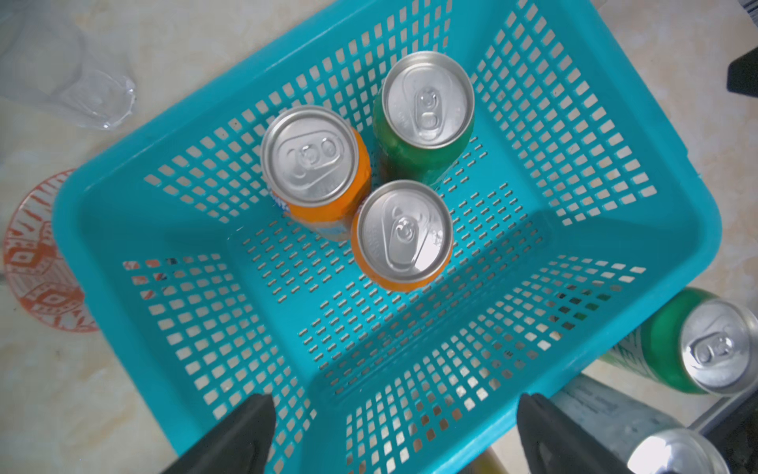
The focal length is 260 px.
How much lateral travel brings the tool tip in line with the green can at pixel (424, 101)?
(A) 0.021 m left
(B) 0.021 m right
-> B
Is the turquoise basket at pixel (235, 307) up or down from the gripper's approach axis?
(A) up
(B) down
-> B
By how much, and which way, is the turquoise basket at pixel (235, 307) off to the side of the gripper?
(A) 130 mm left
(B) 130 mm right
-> A
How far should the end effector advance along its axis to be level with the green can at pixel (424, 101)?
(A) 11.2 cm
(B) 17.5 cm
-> A
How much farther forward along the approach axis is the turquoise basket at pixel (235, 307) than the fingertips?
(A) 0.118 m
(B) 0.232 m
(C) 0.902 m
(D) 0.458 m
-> A
